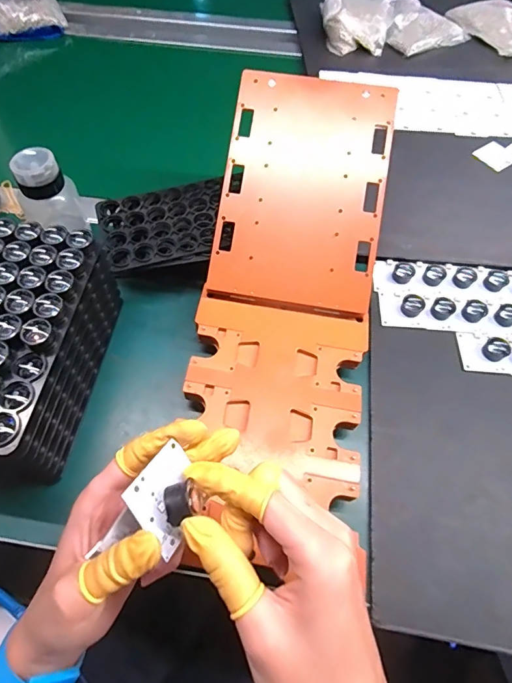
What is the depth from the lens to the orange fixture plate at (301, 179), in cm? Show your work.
Edge pixels: (320, 79), (285, 308)
Physical size parallel to the image plane: about 23.4 cm
Size in pixels = sqrt((320 - 285)^2 + (308 - 79)^2) = 232 px
Focal length: about 420 px
Distance from the camera = focal length * physical size / size in pixels = 420 * 23.4 / 232 = 42.4 cm
